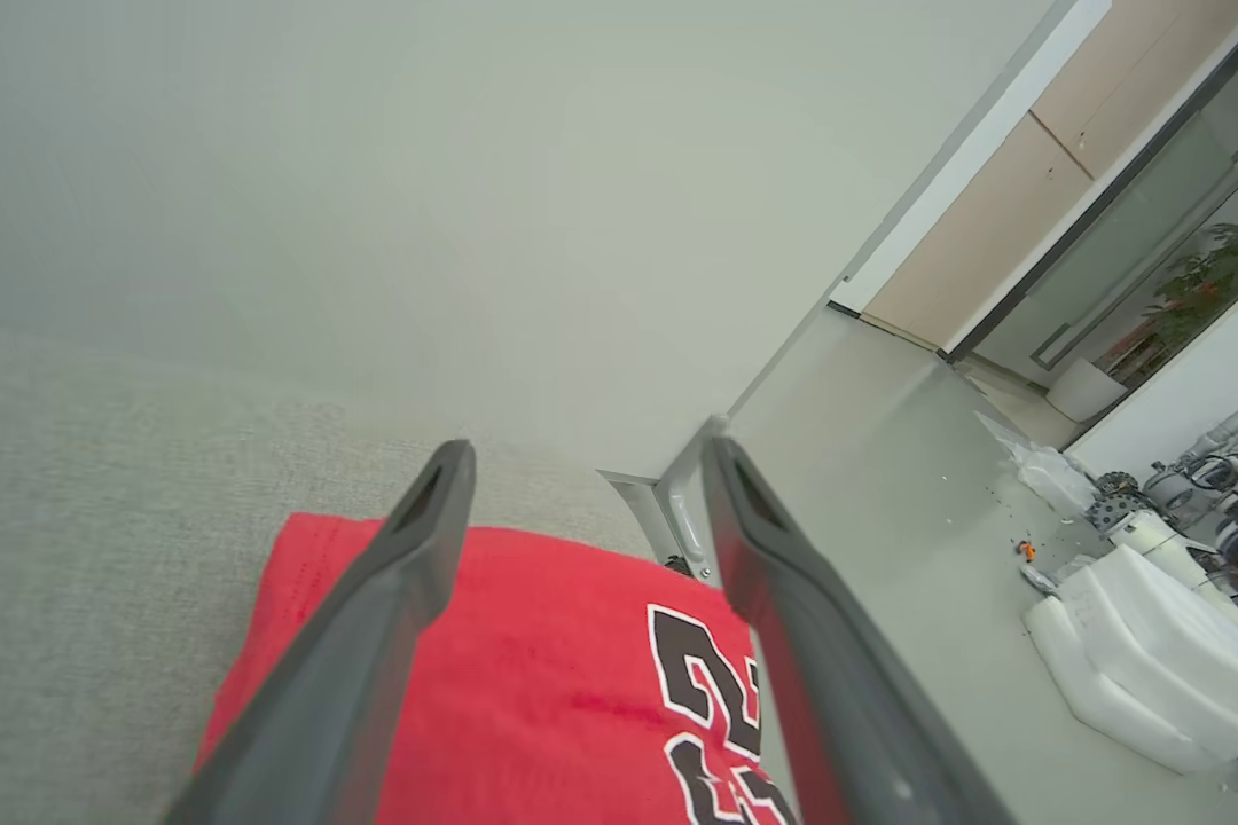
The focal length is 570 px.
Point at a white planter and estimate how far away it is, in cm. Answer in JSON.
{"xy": [1082, 390], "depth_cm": 331.5}
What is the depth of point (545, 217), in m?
0.62
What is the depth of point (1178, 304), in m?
2.94
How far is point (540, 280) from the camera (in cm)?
67.0
